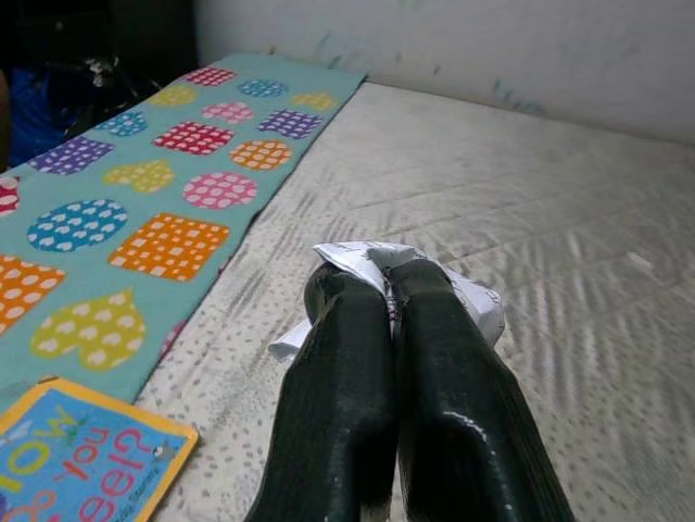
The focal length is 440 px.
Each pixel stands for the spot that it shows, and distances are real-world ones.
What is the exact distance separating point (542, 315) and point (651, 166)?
0.722m

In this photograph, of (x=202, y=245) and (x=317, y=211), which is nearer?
(x=202, y=245)

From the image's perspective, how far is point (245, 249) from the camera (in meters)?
0.690

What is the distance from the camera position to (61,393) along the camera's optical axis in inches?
18.44

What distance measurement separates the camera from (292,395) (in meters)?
0.064

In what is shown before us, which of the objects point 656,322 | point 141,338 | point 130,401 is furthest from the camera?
point 656,322

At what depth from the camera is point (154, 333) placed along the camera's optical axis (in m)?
0.547

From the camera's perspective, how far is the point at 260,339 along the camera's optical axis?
55.7cm

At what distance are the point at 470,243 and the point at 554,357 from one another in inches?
9.67

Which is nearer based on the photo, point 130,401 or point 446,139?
point 130,401

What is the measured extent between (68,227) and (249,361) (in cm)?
38.8

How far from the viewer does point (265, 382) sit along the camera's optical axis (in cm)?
51.2

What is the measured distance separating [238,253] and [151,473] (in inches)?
13.17

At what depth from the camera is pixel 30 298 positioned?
1.878ft

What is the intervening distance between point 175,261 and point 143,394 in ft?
0.717

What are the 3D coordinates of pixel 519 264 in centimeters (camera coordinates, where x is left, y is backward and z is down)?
(-28.7, -73.1, 1.0)

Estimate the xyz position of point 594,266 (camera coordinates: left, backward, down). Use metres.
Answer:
(-0.421, -0.748, 0.013)

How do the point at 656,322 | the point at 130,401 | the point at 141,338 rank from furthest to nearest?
the point at 656,322 > the point at 141,338 > the point at 130,401

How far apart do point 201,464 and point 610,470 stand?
424 millimetres

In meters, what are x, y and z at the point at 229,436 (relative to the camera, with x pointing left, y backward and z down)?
(0.120, -0.459, 0.183)

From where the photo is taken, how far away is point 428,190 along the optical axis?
34.91 inches

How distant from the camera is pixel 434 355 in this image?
2.55 inches

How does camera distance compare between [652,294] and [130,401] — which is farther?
[652,294]
